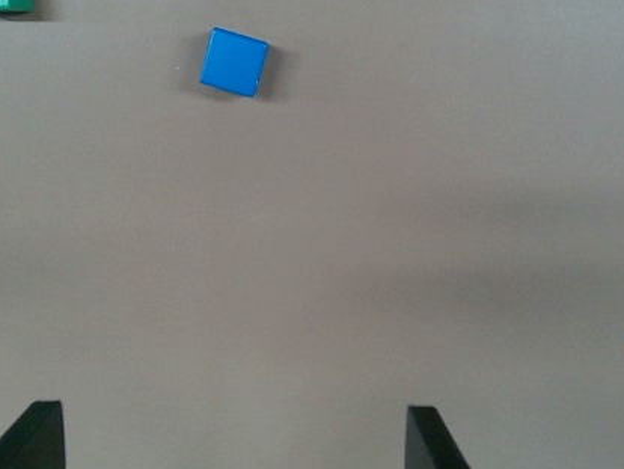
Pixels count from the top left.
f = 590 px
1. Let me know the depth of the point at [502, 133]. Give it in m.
Approx. 0.573 metres.
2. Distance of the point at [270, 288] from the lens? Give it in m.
Approx. 0.611 metres.
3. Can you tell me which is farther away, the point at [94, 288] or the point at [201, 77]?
The point at [94, 288].
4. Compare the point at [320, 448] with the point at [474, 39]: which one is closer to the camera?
The point at [474, 39].
